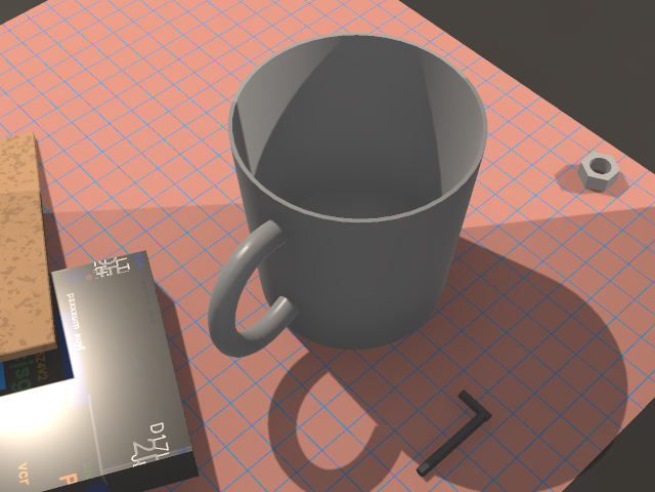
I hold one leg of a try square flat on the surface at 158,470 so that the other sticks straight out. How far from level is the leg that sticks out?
0 deg.
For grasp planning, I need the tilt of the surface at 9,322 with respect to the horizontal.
13 deg.
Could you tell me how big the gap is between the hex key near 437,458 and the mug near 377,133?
3cm.
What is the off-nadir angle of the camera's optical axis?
36 deg.
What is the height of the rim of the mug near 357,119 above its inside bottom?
9cm.
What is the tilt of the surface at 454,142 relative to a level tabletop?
86 deg.
